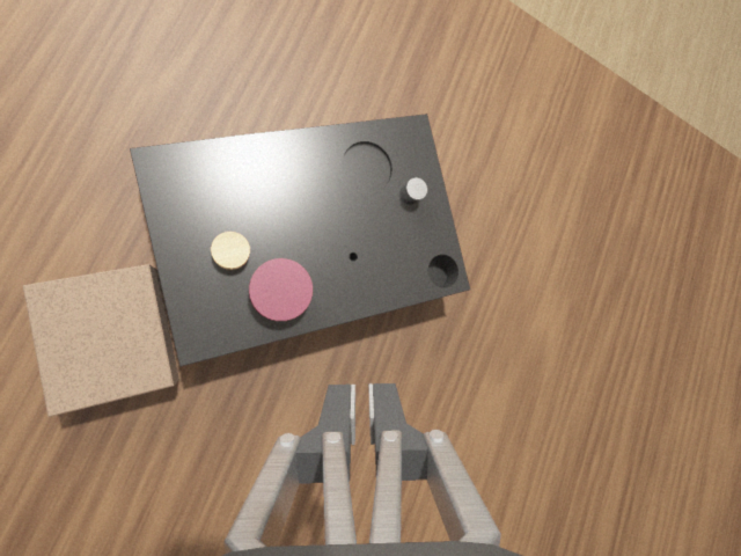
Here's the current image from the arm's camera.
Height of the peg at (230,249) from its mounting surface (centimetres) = 1.0
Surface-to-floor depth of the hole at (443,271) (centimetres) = 1.9
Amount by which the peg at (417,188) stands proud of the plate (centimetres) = 1.5
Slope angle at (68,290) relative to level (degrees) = 0
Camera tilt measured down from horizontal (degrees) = 72
